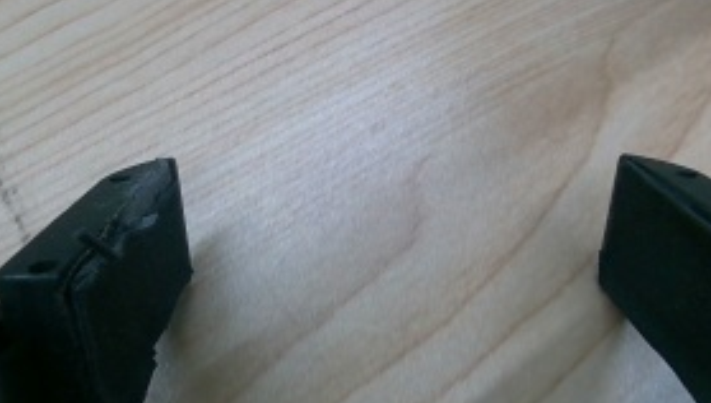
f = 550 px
foreground pick, the spot at pixel (472,350) vs the wooden table seen at (355,93)	The spot at pixel (472,350)
estimated depth of the spot at pixel (82,159)	11.2 cm
3D dist the wooden table seen at (355,93) to the spot at pixel (54,151)	6.3 cm
sensor-to-spot at pixel (194,144) distance	11.3 cm
